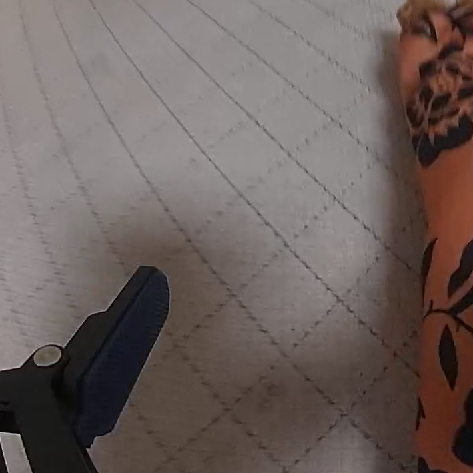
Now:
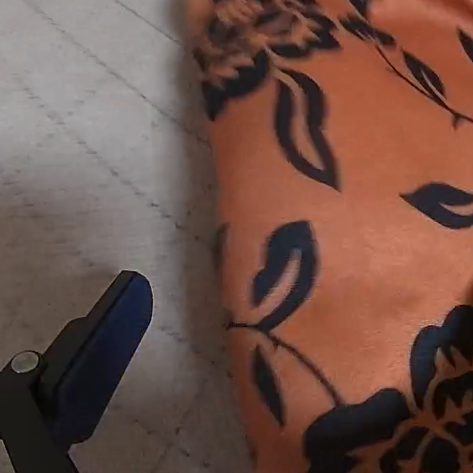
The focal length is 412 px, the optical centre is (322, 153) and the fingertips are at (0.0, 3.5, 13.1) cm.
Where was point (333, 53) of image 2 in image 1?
out of view
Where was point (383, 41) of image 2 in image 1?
out of view
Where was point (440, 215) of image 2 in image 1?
out of view
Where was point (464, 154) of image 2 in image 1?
out of view
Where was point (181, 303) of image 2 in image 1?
[381, 306]
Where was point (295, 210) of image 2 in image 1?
out of view
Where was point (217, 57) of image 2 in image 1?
[432, 118]
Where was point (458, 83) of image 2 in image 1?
out of view
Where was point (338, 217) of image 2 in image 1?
out of view
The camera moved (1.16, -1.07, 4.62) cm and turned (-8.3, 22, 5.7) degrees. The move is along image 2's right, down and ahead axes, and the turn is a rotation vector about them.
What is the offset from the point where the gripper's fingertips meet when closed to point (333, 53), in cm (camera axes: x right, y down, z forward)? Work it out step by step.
In image 1: out of view, so can't triangulate
Depth ≈ 14.4 cm
Right of the camera = (x - centre x) · depth / focal length = (333 - 322) · 14.4 / 412 = 0.4 cm
Down from the camera = (y - centre y) · depth / focal length = (53 - 153) · 14.4 / 412 = -3.5 cm
Offset = (right, down, depth) - fingertips = (0.4, -3.5, 14.4) - (0.0, 3.5, 13.1) = (0.4, -7.0, 1.3) cm
Would the fingertips close on that exact spot? no
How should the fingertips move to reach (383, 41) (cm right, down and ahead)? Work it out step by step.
In image 1: out of view, so can't triangulate
Depth ≈ 16.1 cm
Right of the camera ≈ 2.5 cm
Down from the camera ≈ -4.5 cm
Offset = (right, down, depth) - fingertips = (2.5, -4.5, 16.1) - (0.0, 3.5, 13.1) = (2.5, -8.0, 3.0) cm
Would the fingertips close on that exact spot? no
